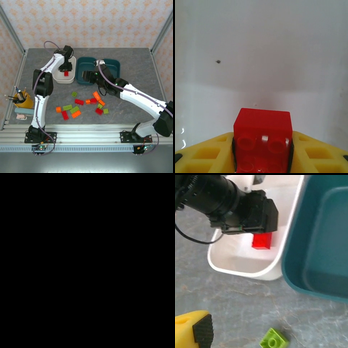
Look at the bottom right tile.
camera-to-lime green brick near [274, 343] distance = 31 centimetres
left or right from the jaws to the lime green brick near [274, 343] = Left
